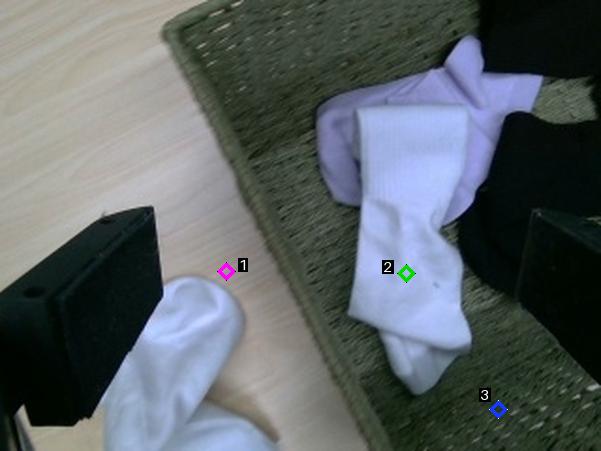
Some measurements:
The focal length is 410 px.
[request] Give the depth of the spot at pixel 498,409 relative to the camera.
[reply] approximately 244 mm
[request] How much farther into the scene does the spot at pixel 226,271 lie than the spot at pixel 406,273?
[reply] approximately 41 mm
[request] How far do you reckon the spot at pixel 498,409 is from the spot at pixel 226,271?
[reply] approximately 198 mm
